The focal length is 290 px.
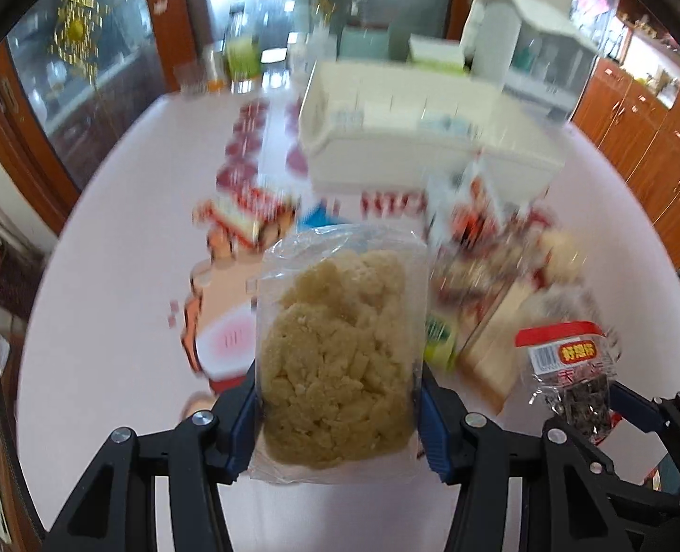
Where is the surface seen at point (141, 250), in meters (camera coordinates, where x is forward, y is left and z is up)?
(0.273, 0.224, 0.032)

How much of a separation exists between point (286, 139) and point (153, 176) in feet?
0.669

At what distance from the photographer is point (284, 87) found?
19.51 inches

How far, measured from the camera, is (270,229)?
28.6 cm

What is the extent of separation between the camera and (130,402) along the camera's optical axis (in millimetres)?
187

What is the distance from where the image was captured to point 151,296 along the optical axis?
9.56 inches

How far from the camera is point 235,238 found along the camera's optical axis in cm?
28.1

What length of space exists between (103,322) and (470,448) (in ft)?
1.063

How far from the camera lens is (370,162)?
282 millimetres

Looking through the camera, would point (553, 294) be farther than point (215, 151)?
No

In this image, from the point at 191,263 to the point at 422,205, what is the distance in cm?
25.3

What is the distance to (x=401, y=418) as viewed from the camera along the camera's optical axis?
0.091 m

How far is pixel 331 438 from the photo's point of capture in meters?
0.086

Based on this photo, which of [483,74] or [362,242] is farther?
[483,74]

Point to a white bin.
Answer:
(422, 126)

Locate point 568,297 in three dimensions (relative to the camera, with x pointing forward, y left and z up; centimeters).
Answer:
(20.3, -20.7, -1.7)

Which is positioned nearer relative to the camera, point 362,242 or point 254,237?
point 362,242

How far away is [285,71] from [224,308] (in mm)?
533

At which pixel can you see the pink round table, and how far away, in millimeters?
[125,234], 286 millimeters
